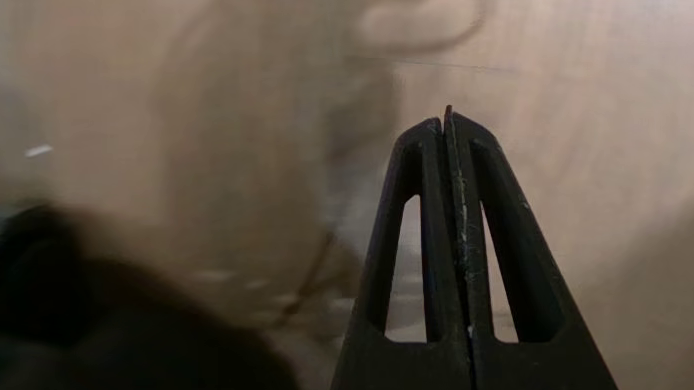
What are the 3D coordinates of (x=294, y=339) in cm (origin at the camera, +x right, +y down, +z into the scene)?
(-4.8, 12.7, 58.9)

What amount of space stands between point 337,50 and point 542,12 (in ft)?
0.47

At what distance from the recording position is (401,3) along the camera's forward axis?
0.43 metres

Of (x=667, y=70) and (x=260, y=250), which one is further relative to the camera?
(x=260, y=250)

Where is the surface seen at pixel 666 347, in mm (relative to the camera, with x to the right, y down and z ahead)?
(275, 131, 545)

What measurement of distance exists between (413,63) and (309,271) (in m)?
0.20

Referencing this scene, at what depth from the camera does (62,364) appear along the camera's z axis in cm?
39.1

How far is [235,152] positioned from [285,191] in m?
0.05

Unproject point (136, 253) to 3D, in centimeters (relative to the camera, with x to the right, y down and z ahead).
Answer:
(-18.0, 4.8, 56.3)

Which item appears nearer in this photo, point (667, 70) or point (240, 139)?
point (667, 70)

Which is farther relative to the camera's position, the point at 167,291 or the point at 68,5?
the point at 167,291

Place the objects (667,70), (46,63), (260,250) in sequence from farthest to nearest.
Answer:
(260,250)
(46,63)
(667,70)

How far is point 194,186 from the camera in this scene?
520mm

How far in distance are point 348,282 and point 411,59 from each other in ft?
0.67

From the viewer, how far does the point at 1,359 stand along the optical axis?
0.39 meters

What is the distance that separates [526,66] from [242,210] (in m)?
0.25

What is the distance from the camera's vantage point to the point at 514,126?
45.8 cm

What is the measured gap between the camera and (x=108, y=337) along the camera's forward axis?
497 millimetres

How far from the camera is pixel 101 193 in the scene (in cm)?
53.7

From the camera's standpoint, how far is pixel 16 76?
0.49 metres

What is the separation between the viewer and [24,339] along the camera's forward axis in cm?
49.1

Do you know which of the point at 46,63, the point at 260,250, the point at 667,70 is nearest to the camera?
the point at 667,70

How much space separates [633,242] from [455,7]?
0.23 meters
